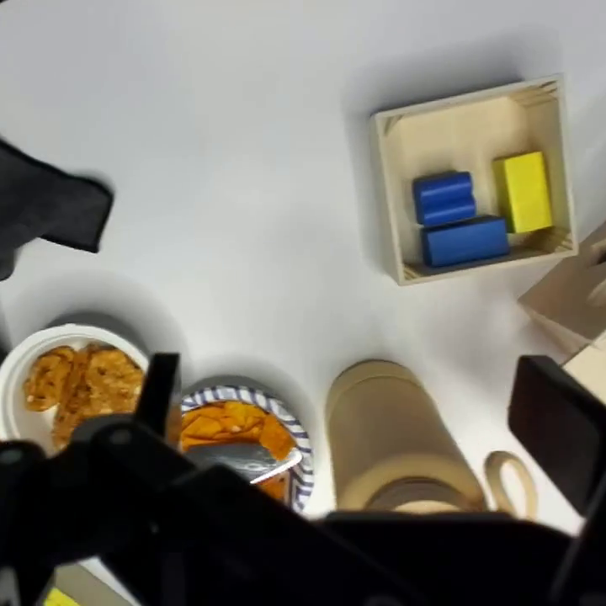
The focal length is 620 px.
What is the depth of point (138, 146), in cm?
54.2
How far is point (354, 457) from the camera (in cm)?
40.2
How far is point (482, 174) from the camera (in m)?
0.51
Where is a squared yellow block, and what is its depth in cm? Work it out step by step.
Pixel: (519, 169)
Edges: (517, 156), (529, 231)
Size in pixels = √((529 - 517)² + (231 - 156)²) = 76 px
Real size ≈ 5.9 cm
Depth = focal length · real size / size in pixels = 620 · 5.9 / 76 = 48.1 cm
